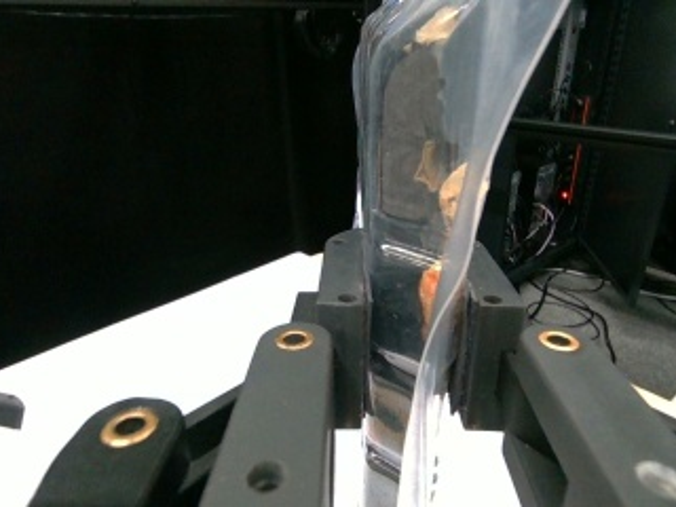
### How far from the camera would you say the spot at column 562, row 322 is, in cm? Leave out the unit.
158.8

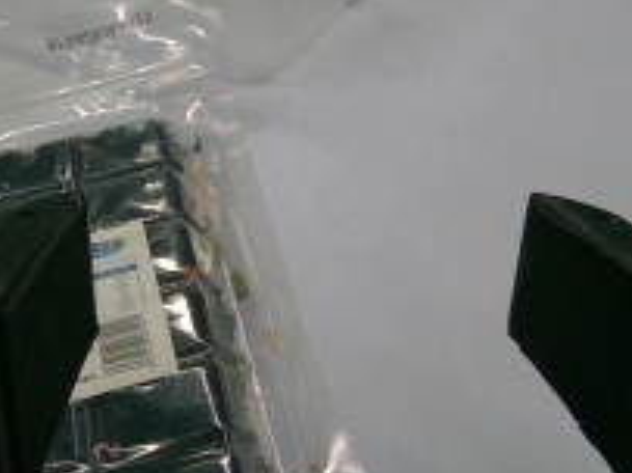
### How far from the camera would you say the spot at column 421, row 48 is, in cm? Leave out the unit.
33.7

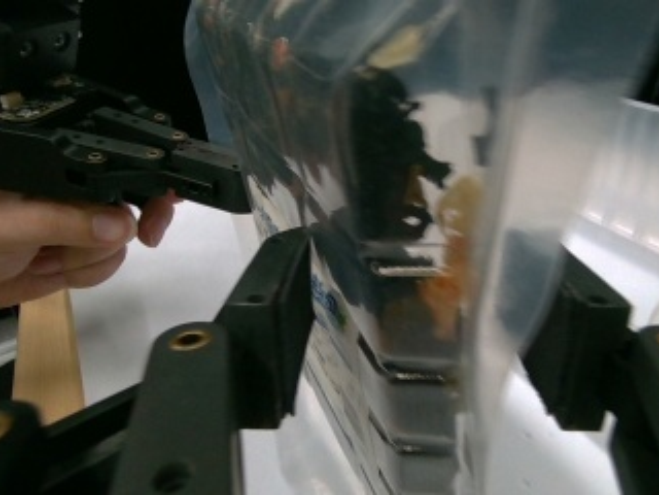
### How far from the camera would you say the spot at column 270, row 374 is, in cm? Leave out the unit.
7.7

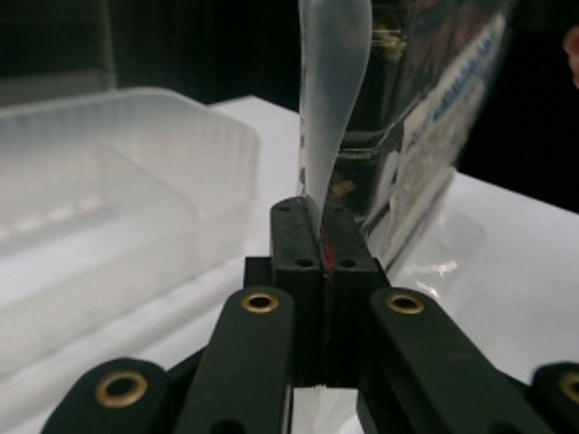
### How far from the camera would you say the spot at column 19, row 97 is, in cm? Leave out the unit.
149.5

